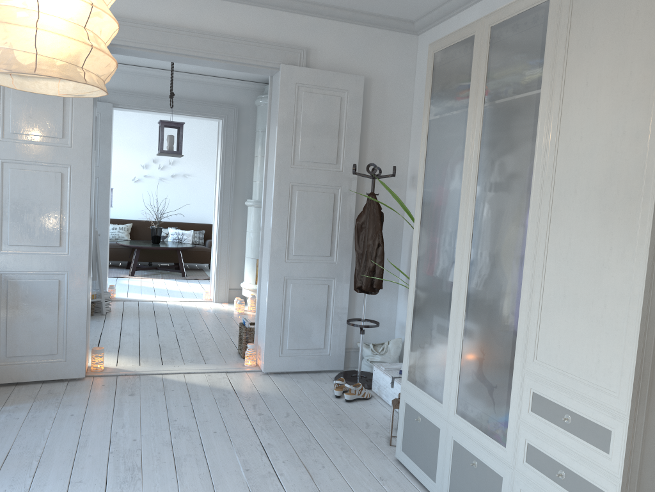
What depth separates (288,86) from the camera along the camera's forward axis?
421 cm

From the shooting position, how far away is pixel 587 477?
178 cm

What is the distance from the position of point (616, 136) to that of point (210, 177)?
990 centimetres

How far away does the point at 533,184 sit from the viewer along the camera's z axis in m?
2.08

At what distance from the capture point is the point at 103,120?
6589 mm

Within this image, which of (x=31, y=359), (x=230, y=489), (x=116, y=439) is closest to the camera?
(x=230, y=489)

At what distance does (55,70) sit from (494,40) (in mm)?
4533

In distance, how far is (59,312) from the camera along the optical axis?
3.87 meters

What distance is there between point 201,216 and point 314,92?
7189 millimetres

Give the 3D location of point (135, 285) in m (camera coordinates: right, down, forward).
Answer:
(-2.79, 0.42, 8.23)

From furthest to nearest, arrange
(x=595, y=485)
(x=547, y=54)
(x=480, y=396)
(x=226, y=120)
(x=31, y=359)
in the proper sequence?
(x=226, y=120) > (x=480, y=396) > (x=31, y=359) > (x=547, y=54) > (x=595, y=485)

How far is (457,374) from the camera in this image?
2516mm

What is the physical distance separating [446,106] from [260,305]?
2.64 metres

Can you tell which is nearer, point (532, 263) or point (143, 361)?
point (532, 263)

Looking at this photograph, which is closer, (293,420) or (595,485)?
(595,485)

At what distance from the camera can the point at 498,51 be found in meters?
5.09

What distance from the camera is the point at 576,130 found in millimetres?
1889

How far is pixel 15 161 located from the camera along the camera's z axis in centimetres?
364

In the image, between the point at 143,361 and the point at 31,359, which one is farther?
the point at 143,361

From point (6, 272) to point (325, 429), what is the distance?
230 centimetres

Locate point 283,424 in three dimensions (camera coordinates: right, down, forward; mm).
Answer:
(-265, 1016, 3435)

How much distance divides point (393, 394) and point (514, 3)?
8.33 feet

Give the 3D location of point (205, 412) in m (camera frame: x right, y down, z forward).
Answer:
(-0.76, 0.97, 3.55)
